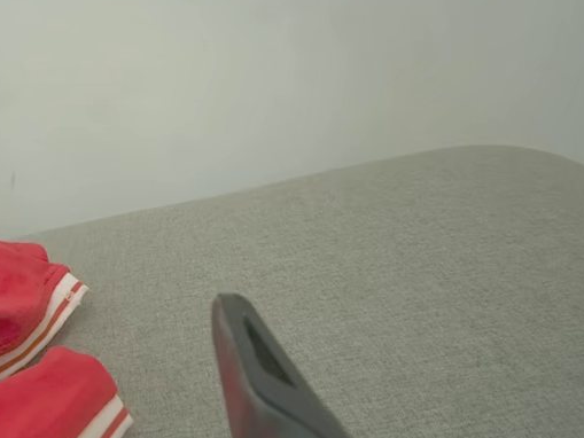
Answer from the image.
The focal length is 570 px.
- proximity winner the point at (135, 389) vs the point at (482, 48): the point at (135, 389)
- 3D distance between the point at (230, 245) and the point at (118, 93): 24.6 cm
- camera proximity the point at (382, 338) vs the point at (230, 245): the point at (382, 338)
